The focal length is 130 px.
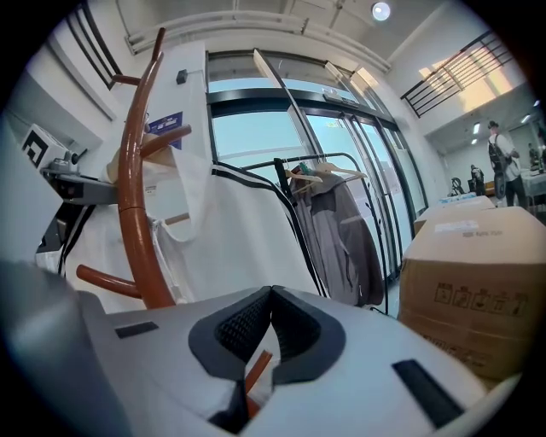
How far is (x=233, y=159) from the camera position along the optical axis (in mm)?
1062

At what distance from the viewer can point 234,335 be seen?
0.205ft

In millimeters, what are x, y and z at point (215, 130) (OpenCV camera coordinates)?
(-579, -921, 1067)

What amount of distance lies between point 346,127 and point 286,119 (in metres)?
0.87

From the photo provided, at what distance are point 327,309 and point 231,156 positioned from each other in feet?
4.12

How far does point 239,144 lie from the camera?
109.5cm

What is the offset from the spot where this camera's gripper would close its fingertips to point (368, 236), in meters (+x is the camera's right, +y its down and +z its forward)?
(0.433, 0.014, 0.393)

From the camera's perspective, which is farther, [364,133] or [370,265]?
[364,133]

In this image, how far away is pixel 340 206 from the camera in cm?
56.2

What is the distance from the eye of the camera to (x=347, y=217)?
1.764 ft

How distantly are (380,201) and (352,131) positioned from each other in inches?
39.45

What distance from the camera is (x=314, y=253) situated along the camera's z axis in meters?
0.75

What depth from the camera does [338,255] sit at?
63.7 centimetres

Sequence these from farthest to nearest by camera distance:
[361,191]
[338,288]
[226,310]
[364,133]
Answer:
[364,133], [361,191], [338,288], [226,310]

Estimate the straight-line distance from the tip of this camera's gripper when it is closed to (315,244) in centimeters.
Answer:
68.4

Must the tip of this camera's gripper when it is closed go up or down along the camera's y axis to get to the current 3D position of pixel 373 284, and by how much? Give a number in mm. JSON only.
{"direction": "down", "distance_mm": 256}

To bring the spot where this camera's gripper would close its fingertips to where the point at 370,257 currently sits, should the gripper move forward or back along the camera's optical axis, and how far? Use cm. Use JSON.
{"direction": "forward", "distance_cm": 39.4}

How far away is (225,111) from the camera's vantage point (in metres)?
1.07

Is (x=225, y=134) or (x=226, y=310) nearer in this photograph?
(x=226, y=310)

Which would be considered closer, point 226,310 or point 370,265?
point 226,310

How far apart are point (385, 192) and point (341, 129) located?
1.01 meters

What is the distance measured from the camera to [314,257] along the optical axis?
0.76 metres

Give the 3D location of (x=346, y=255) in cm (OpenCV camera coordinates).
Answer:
(38.8, 17.8, 61.3)

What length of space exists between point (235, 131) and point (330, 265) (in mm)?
1426

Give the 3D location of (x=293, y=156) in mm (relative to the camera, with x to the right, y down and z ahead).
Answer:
(196, -645, 1182)

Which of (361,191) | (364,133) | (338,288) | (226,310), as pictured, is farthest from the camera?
(364,133)

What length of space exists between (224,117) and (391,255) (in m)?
2.61
